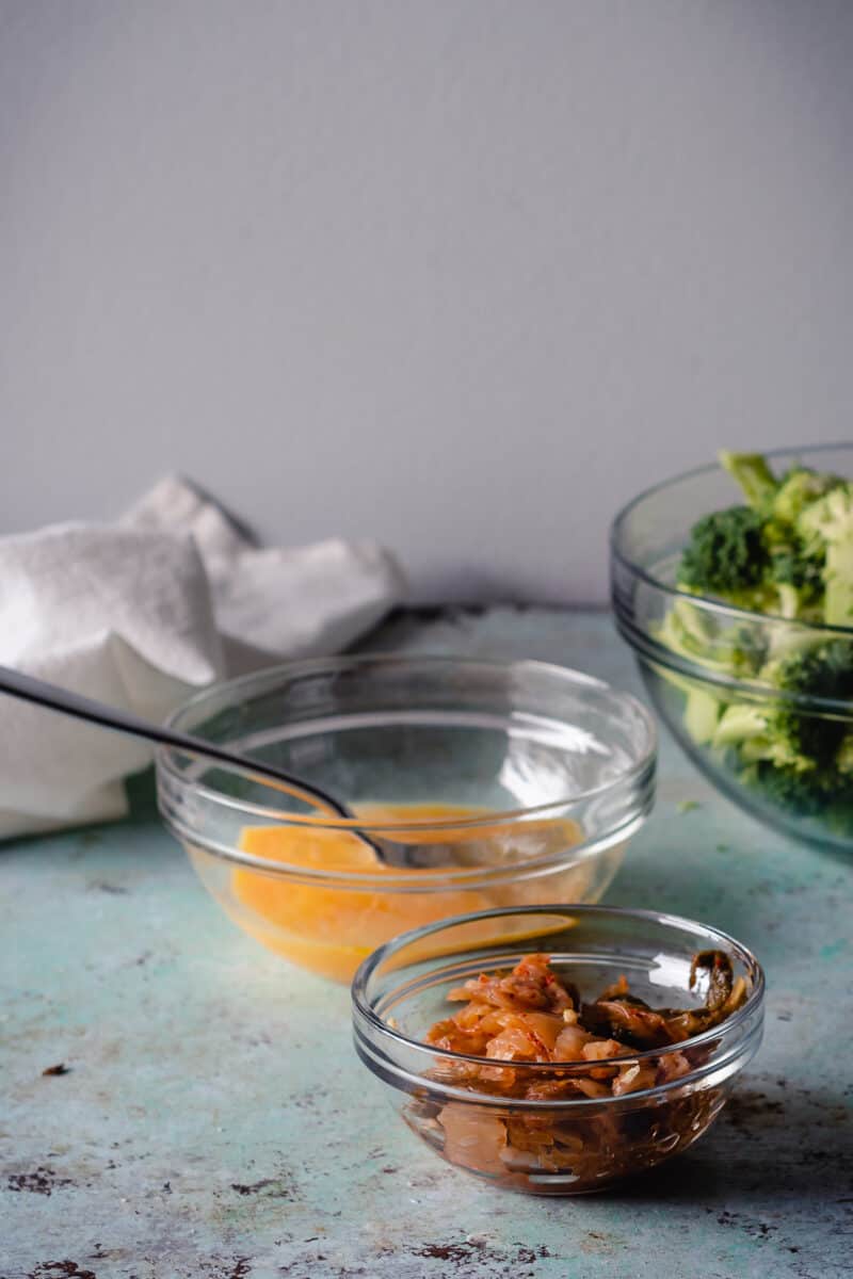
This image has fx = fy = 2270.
- the green broccoli at (725,552) breadth: 3.0 cm
- measured depth of the glass bowl of kimchi at (560,1038): 53.4 cm
- est. length of the clear glass bowl at (422,763): 15.0 cm
- the glass bowl of kimchi at (560,1038) tip-to-tip length: 9.6 cm
